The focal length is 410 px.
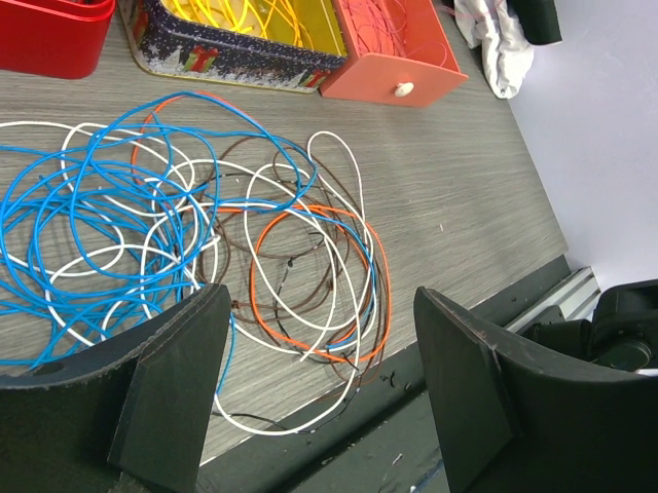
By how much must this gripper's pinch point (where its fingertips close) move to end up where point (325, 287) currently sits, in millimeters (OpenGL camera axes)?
(0, -13, -177)

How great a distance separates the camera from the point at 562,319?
1.843 feet

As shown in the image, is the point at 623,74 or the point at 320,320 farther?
the point at 623,74

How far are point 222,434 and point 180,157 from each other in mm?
185

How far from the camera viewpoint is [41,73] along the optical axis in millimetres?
238

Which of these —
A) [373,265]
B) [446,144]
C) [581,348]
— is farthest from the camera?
[446,144]

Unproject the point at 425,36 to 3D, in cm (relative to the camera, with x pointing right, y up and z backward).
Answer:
(11.8, 26.3, -49.5)

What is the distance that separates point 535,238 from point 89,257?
59.4 cm

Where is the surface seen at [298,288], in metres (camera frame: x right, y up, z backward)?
(-0.024, -0.030, -0.310)

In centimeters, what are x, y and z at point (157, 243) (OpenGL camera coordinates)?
(-10.1, 0.3, -23.7)

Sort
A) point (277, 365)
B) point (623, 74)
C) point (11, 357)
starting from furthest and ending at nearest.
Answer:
point (623, 74), point (277, 365), point (11, 357)

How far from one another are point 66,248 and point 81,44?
0.380ft

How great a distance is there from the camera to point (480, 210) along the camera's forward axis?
1.743 feet

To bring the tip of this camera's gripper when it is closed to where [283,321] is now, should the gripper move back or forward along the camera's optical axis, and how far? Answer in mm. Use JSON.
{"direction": "forward", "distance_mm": 143}

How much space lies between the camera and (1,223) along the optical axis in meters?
0.194

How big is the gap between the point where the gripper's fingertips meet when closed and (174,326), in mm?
60

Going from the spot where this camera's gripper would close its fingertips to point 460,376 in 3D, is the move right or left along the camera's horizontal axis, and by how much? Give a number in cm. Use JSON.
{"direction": "right", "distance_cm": 3.6}

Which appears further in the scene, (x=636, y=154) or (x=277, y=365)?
(x=636, y=154)

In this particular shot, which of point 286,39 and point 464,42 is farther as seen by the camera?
point 464,42

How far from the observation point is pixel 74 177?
21.6 centimetres

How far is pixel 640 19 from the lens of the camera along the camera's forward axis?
61.0 centimetres

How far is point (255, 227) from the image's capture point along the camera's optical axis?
0.302 meters

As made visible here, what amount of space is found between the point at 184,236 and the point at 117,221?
41 mm

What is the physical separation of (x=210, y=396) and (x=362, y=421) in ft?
0.758

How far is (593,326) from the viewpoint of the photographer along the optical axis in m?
0.424

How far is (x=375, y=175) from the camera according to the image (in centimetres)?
41.2

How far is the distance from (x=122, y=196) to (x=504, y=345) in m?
0.225
